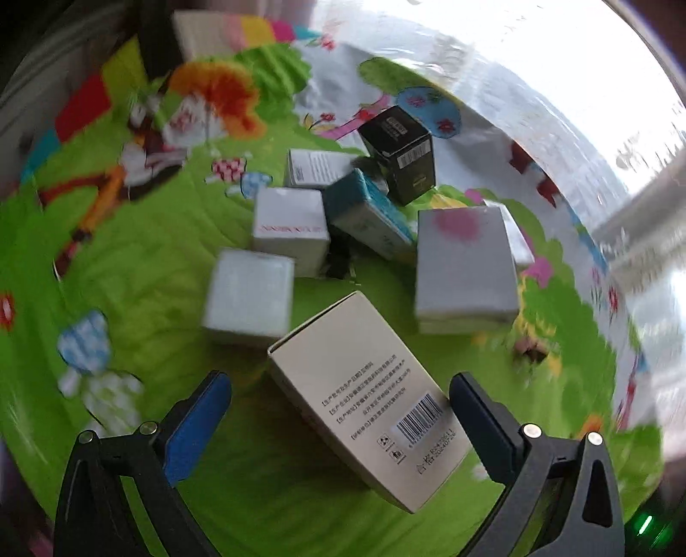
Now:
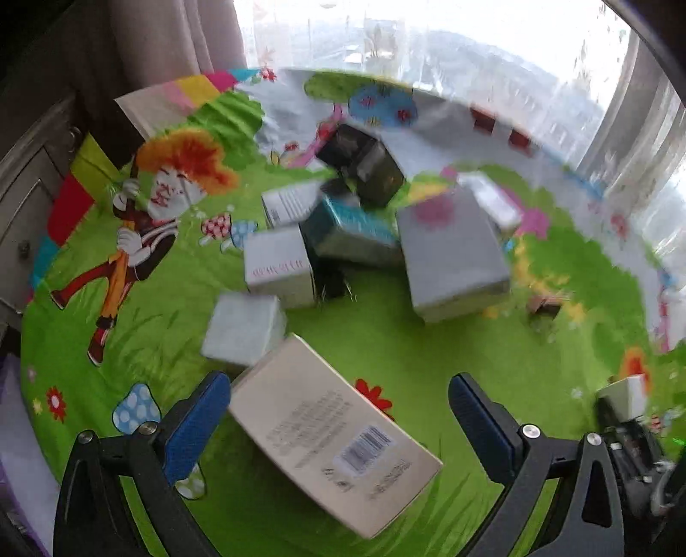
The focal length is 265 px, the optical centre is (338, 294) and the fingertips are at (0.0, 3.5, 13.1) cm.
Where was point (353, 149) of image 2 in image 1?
[401, 133]
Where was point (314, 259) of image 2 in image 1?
[330, 231]
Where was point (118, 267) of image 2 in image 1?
[112, 181]
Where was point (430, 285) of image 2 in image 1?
[438, 294]
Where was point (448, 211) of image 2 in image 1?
[476, 228]
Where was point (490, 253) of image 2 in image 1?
[504, 283]
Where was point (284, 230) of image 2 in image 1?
[305, 191]
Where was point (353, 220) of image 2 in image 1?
[381, 204]
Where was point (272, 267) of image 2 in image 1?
[285, 226]
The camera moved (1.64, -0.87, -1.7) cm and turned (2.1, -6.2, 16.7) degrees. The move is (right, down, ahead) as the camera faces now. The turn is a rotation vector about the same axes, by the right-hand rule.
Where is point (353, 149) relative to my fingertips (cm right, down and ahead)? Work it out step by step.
In image 1: (401, 133)
Lens distortion: large, but it mostly cancels out here
Without the rotation = (401, 133) rotated by (-2.1, 6.2, -16.7) degrees = (382, 127)
Parallax in x = 382 - 353 = 29 px
Pixels from centre = 382 - 338 = 44 px
Depth = (focal length × move right - pixels from centre × move ahead) / parallax = (265 × 1.64 - 44 × (-1.7)) / 29 = (434.6 - (-74.8)) / 29 = 509.4 / 29 = 17.6 cm
Right of the camera ≈ 1.1 cm
Down from the camera ≈ -10.8 cm
Offset = (right, down, depth) - fingertips = (1.1, -10.8, 17.6) - (0.0, 3.5, 13.1) = (1.1, -14.3, 4.5) cm
Would closing now pinch that exact spot? no
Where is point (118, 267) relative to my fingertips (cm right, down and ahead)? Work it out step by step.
In image 1: (112, 181)
Lens distortion: too large to triangulate
Depth ≈ 20.4 cm
Right of the camera ≈ -22.9 cm
Down from the camera ≈ -2.8 cm
Offset = (right, down, depth) - fingertips = (-22.9, -2.8, 20.4) - (0.0, 3.5, 13.1) = (-22.9, -6.3, 7.3) cm
Would closing now pinch that exact spot? no
